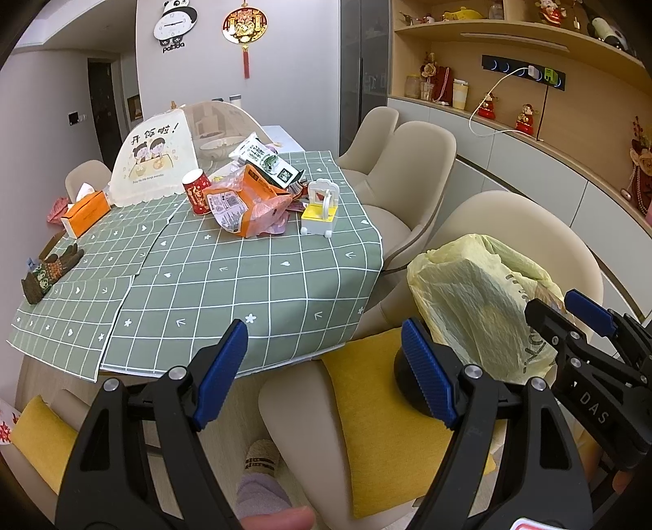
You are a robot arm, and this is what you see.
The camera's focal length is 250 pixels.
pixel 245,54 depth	147 cm
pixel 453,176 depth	97 cm
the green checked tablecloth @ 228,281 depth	34 cm
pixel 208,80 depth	153 cm
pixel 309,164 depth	71 cm
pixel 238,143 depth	75 cm
